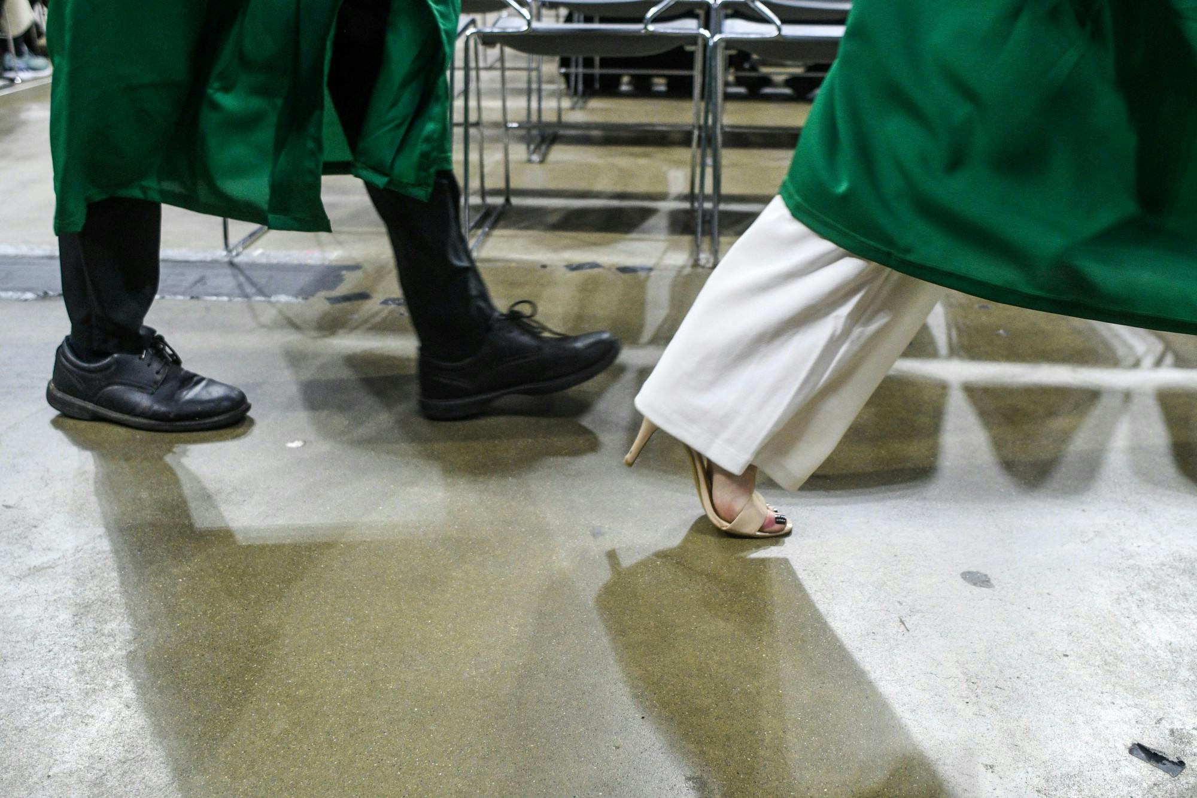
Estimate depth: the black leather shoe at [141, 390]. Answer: 2.24 meters.
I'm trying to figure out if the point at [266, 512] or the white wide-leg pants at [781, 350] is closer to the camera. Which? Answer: The white wide-leg pants at [781, 350].
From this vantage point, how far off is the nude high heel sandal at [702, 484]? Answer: 1.98 meters.
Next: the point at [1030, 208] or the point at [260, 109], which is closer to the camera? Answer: The point at [1030, 208].
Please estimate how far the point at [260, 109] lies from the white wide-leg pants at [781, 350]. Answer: 0.75 meters.
